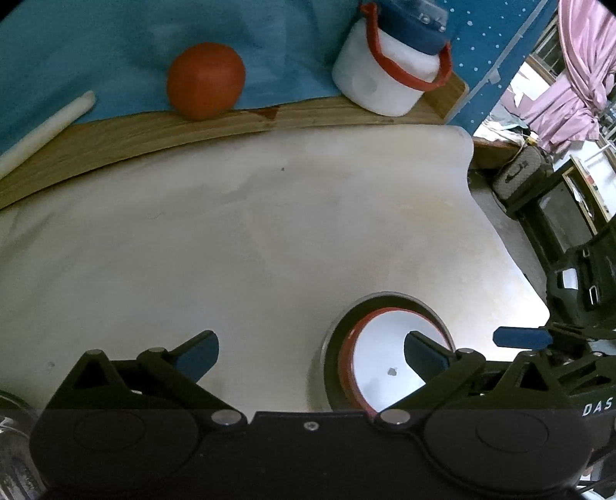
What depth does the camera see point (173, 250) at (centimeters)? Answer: 23.1
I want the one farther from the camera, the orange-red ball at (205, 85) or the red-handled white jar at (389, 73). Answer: red-handled white jar
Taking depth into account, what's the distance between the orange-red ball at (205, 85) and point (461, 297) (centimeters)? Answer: 33.7
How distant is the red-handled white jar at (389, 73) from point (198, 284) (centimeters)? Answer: 26.2
